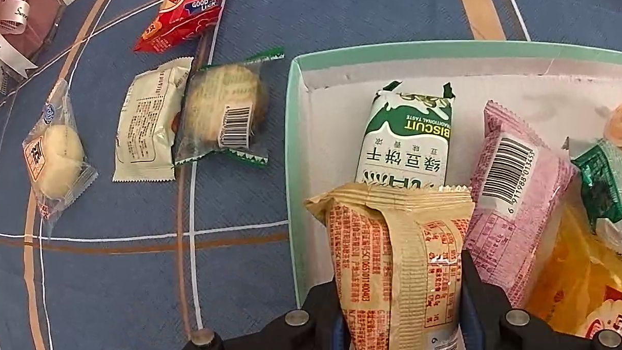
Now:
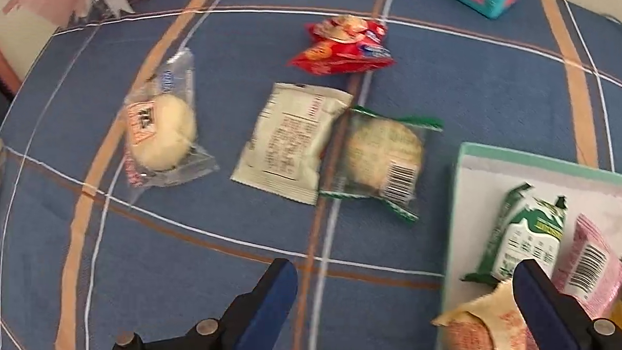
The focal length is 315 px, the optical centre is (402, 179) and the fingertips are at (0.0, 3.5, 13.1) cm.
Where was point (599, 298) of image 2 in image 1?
[531, 209]
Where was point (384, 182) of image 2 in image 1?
[220, 131]
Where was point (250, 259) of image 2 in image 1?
[138, 252]
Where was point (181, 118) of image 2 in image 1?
[63, 142]
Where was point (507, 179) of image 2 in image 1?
[376, 85]
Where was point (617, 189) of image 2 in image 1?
[539, 64]
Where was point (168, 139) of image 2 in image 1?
[56, 164]
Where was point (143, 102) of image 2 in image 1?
[33, 140]
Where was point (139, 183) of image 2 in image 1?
[49, 214]
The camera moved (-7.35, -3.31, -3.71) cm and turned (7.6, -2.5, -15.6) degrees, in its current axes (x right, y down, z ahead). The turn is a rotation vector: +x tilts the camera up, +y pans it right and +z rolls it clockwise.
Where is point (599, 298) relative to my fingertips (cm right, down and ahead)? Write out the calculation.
In image 1: (531, 209)
Lens distortion: too large to triangulate
Depth by eye ≈ 16.0 cm
Right of the camera ≈ 12.4 cm
Down from the camera ≈ 7.5 cm
Offset = (right, down, depth) - fingertips = (12.4, 7.5, 16.0) - (0.0, 3.5, 13.1) = (12.4, 4.0, 2.9) cm
Would closing now pinch that exact spot? no
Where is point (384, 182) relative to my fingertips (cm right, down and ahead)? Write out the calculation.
In image 1: (220, 131)
Lens distortion: too large to triangulate
Depth by eye ≈ 19.6 cm
Right of the camera = (x - centre x) · depth / focal length = (384 - 402) · 19.6 / 315 = -1.1 cm
Down from the camera = (y - centre y) · depth / focal length = (182 - 179) · 19.6 / 315 = 0.2 cm
Offset = (right, down, depth) - fingertips = (-1.1, 0.2, 19.6) - (0.0, 3.5, 13.1) = (-1.1, -3.3, 6.5) cm
Would closing now pinch that exact spot? no
